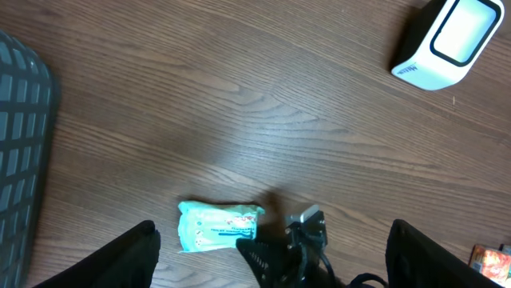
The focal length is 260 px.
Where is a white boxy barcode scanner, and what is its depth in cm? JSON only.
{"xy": [455, 25], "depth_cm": 35.0}
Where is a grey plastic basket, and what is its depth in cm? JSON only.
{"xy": [29, 88], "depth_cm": 26.8}
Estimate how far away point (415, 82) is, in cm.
41.8
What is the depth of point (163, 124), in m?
0.367
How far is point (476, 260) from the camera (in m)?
0.474
